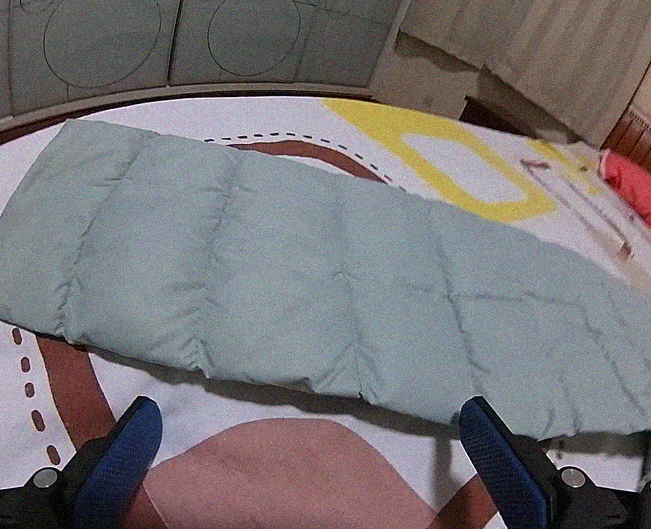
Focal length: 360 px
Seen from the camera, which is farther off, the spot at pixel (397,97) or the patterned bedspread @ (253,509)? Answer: the spot at pixel (397,97)
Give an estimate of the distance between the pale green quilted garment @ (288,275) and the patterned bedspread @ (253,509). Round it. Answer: 8 centimetres
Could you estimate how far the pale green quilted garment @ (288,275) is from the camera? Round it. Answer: 13 centimetres
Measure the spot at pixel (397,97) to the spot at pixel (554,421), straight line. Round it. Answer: 238 centimetres
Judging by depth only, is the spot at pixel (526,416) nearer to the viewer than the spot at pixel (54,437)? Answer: nope
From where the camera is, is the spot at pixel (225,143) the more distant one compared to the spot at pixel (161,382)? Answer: yep
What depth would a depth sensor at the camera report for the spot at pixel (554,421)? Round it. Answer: 12 centimetres
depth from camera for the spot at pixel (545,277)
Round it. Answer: 20 centimetres
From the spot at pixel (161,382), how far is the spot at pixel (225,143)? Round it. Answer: 16 centimetres
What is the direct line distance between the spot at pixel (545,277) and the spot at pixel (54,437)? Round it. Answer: 25 centimetres
